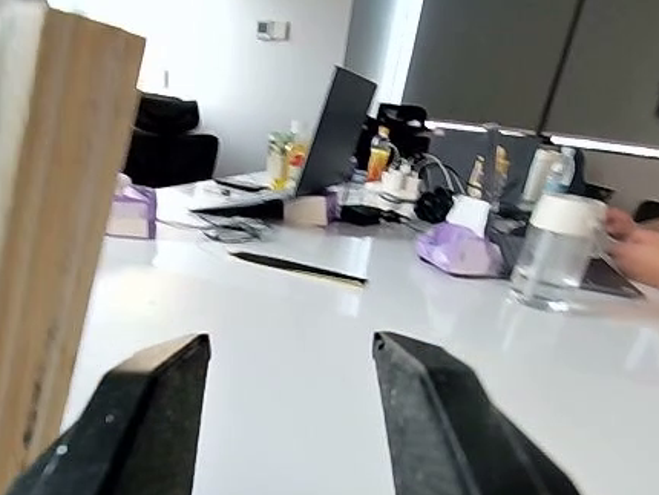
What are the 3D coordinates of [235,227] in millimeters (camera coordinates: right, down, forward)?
(-174, -36, 860)

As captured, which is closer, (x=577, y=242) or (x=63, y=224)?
(x=63, y=224)

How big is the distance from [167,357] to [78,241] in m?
0.07

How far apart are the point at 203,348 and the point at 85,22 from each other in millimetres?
80

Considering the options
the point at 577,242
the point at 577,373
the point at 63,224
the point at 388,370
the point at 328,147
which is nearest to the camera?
the point at 388,370

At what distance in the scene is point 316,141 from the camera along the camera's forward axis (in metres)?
0.88

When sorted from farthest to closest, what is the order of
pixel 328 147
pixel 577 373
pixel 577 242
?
pixel 328 147 > pixel 577 242 > pixel 577 373

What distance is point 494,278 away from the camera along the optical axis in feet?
2.55

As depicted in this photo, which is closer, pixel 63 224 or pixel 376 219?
pixel 63 224

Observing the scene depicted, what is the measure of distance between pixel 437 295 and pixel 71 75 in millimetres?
595

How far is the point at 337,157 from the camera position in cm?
101.9

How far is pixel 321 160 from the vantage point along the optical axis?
37.11 inches

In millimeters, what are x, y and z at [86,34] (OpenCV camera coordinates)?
(-57, -49, 115)

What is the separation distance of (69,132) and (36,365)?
0.07 meters

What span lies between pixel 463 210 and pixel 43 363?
743 mm

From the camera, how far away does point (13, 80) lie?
107 mm

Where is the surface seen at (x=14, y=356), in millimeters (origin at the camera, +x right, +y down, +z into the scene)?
(-88, 30, 123)

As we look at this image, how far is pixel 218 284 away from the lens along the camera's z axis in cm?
58.1

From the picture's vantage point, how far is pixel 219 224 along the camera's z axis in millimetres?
870

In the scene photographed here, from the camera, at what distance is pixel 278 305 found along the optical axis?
21.27 inches

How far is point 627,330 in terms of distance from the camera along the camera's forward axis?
2.049 ft

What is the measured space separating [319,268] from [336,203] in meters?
0.36

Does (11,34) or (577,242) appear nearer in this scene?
(11,34)
